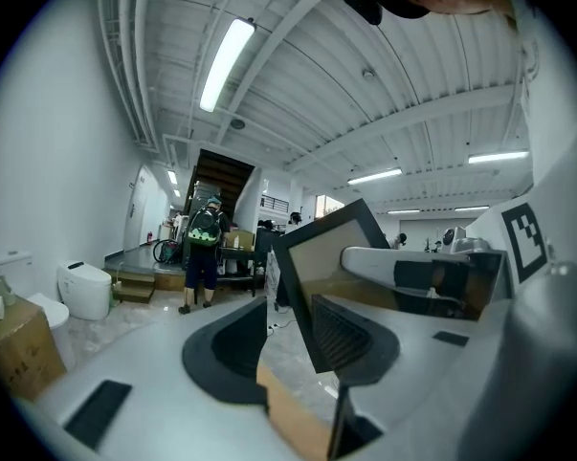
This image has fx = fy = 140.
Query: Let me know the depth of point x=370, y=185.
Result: approximately 358.8 cm
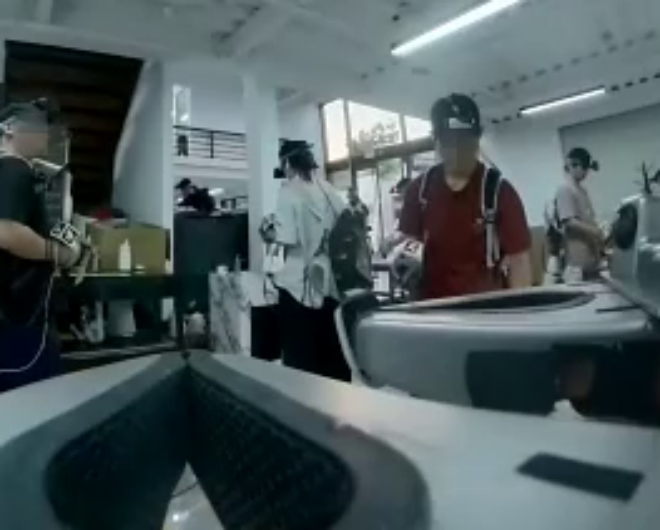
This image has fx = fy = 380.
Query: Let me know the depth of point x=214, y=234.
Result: approximately 314.4 cm
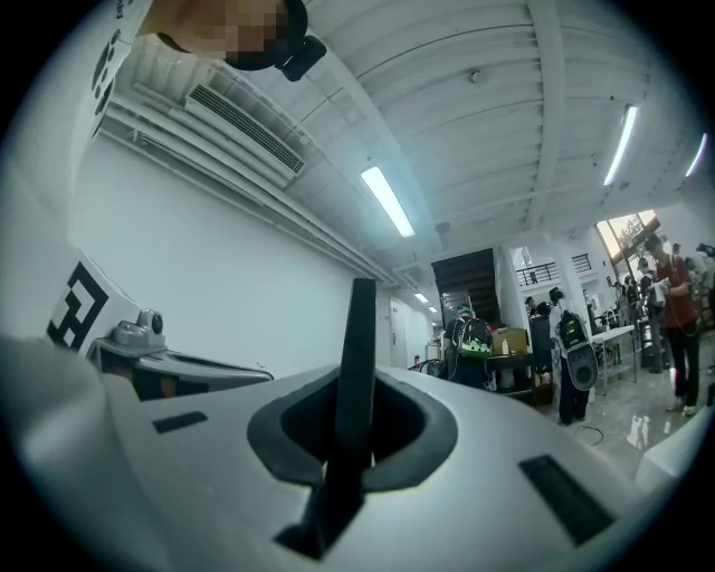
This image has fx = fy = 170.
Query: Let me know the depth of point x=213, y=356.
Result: approximately 115.1 cm
